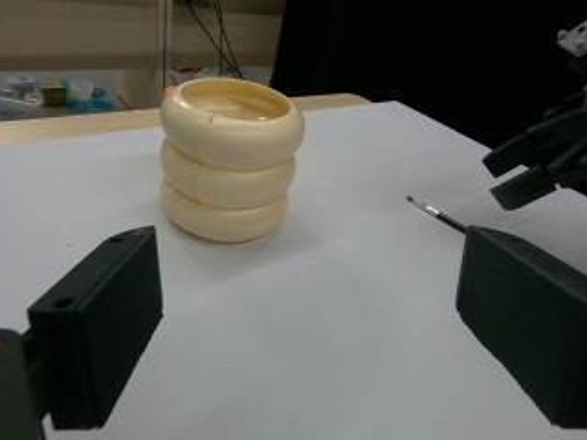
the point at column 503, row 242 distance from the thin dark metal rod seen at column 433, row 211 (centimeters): 34.0
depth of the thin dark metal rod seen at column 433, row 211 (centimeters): 41.3
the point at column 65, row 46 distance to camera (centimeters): 142.7
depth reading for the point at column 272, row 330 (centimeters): 25.0
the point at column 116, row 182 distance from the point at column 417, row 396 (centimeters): 29.0
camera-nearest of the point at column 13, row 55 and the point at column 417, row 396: point at column 417, row 396
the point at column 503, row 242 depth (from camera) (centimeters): 8.8
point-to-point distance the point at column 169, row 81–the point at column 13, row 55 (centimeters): 56.7
